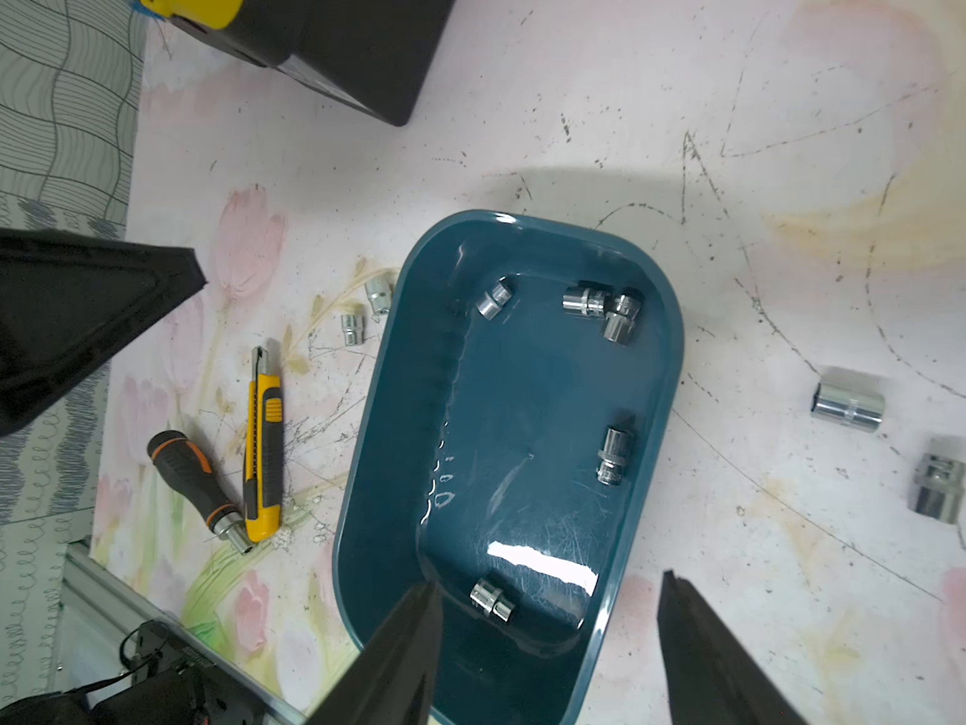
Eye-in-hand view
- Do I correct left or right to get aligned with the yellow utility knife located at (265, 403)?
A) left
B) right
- A
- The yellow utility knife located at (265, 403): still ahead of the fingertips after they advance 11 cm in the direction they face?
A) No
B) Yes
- B
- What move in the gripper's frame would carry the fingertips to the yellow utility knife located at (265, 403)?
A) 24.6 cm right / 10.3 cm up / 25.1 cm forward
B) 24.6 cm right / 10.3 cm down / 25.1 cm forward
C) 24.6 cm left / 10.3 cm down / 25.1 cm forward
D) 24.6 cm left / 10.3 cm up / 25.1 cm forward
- C
